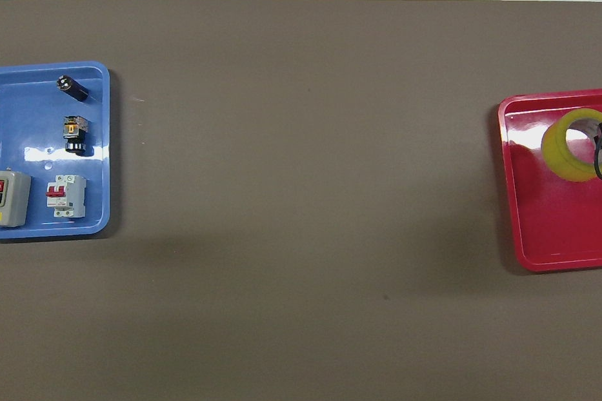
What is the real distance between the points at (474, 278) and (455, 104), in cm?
34.1
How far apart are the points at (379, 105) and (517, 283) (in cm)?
43.1
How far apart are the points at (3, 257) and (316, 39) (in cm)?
73.6
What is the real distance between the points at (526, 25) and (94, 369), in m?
1.06
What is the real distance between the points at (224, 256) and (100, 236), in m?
0.24
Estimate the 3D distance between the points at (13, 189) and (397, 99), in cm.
74.1
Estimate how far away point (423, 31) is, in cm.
88.7
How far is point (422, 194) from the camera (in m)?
0.85
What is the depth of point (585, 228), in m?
0.84
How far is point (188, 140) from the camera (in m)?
0.87
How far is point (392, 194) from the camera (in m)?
0.85
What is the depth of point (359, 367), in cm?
81.8
